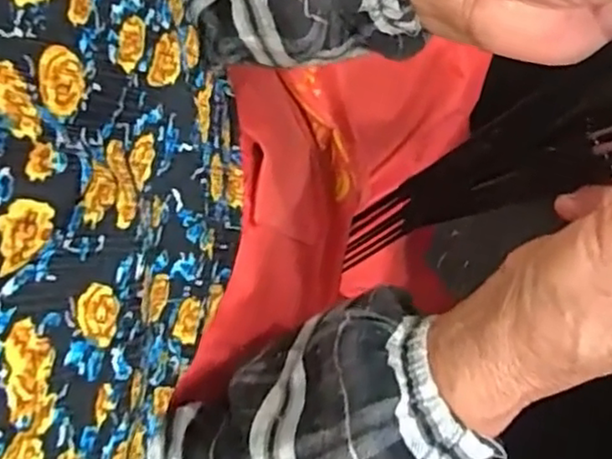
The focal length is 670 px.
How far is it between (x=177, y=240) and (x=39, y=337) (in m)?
0.08

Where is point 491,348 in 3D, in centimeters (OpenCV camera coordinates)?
(6.5, 4.1, 22.7)

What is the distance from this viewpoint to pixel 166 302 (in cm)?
29.5

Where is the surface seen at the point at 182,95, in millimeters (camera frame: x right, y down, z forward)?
(-47, -53, 272)

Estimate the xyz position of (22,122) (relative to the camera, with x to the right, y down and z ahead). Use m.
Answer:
(-0.073, -0.029, 0.192)

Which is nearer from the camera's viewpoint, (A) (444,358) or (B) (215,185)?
(A) (444,358)

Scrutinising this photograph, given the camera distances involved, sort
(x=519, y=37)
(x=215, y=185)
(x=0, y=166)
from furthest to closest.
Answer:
1. (x=215, y=185)
2. (x=519, y=37)
3. (x=0, y=166)

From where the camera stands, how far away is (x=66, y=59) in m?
0.21

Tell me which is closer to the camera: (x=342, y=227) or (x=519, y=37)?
(x=519, y=37)

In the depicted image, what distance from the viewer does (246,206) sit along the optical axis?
0.35 metres

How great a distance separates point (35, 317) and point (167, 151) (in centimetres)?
8.4

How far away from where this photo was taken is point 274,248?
374mm

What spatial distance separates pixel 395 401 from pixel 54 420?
10.5cm

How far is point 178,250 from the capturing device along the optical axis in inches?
11.63

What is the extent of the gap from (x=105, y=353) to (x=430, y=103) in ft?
1.20

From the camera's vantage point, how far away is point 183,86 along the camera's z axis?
0.27m

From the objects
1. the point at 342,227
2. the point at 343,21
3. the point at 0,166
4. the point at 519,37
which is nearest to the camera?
the point at 0,166

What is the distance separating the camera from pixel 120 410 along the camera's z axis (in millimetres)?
248

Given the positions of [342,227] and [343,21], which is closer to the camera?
[343,21]

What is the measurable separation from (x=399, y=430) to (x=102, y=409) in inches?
3.88

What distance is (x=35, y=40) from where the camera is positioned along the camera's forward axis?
205mm

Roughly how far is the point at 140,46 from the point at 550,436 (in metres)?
0.47

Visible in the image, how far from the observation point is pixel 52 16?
209mm
